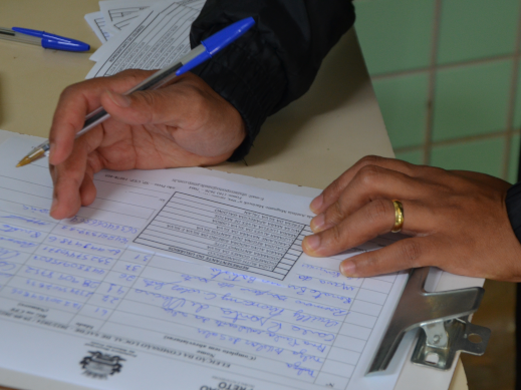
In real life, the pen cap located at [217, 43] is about 0.05 meters long.
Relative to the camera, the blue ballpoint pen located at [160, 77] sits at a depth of 0.48 meters.
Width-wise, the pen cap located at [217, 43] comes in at 0.01 meters.
